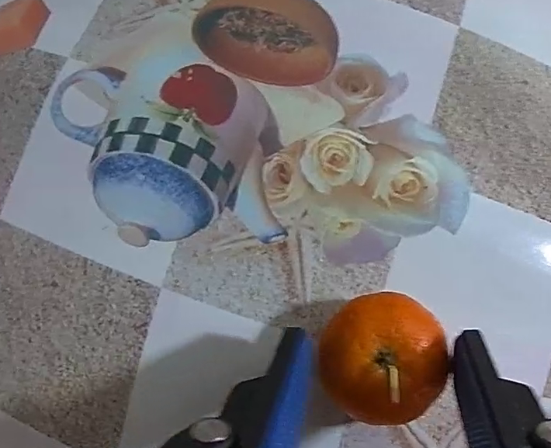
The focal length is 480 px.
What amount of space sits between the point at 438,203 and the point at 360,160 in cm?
2.9

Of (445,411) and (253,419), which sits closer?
(253,419)

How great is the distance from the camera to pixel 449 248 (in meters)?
0.15

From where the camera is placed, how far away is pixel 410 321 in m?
0.12

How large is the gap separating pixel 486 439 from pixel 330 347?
5.0 centimetres

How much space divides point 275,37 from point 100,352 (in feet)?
0.39

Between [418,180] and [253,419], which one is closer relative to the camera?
[253,419]

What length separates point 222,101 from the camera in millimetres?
155

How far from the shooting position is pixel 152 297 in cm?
14.5

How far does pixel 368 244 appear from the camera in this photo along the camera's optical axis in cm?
14.8

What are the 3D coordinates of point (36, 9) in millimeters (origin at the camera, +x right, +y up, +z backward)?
(-101, 83, -161)

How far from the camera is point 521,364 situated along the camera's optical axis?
0.14 m

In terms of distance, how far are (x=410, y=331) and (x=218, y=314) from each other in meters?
0.06

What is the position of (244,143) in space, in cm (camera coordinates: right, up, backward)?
(-1.0, 2.6, -15.2)

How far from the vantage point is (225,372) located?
0.462 ft

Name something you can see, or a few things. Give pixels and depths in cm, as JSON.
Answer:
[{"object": "small orange", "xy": [385, 358], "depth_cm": 11.3}, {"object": "desk", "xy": [525, 42], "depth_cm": 15.8}]

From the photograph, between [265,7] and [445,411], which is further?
[265,7]

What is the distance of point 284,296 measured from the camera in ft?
0.48
